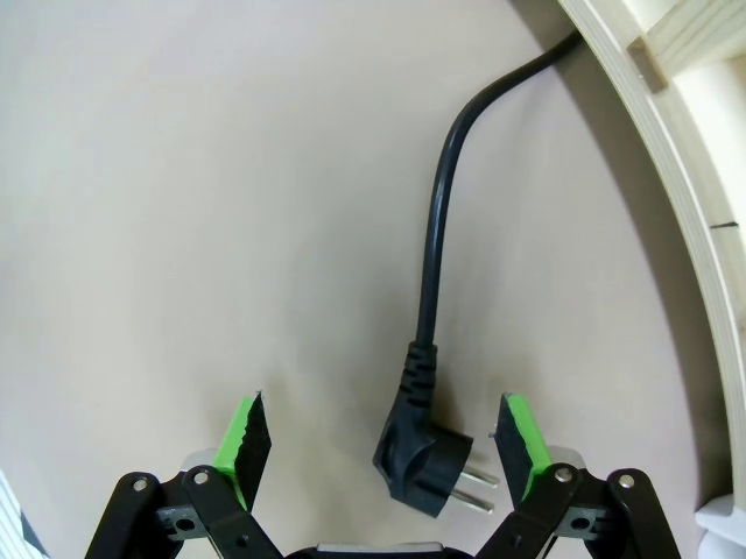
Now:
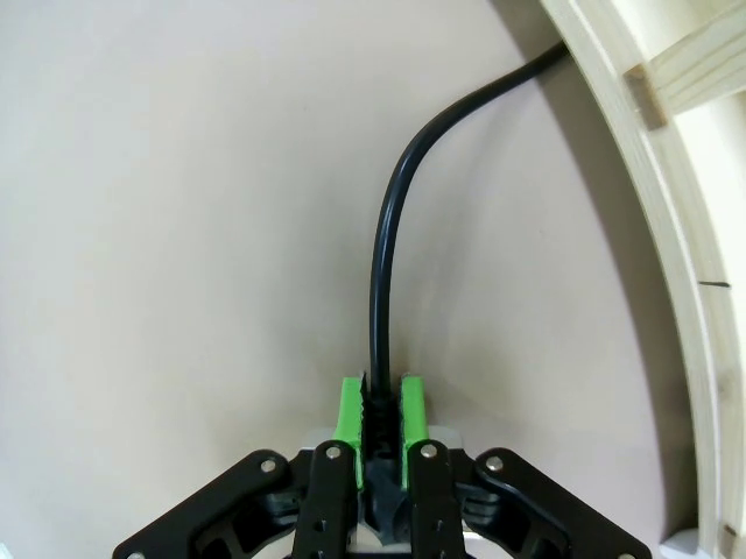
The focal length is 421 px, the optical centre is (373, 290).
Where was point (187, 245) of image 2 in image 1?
[243, 213]
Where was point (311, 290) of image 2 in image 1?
[360, 251]
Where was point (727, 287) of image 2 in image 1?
[736, 226]
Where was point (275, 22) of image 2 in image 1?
[320, 18]
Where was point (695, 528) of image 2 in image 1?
[730, 492]
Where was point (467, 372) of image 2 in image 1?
[506, 326]
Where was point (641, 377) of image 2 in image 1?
[668, 336]
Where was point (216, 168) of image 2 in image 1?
[270, 144]
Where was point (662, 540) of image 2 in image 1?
[697, 509]
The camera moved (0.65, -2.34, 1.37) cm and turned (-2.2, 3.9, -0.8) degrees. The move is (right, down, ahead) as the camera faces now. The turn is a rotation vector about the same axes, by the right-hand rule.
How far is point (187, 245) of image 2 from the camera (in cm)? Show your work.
Match in image 1: (243, 213)
Lens distortion: too large to triangulate
Estimated depth ~ 15.9 cm
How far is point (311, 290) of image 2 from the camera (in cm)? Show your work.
Match in image 1: (360, 251)
Lens distortion: small
Without the rotation = (360, 251) rotated by (2.2, -3.9, 0.8) degrees = (332, 234)
Parallax in y = 234 - 290 = -56 px
Pixels from centre = 234 - 290 = -56 px
Depth = (focal length * move down - pixels from centre * move ahead) / parallax = (421 * (-2.34) - (-56) * 1.37) / (-56) = (-985.14 - (-76.72)) / (-56) = -908.42 / (-56) = 16.2 cm
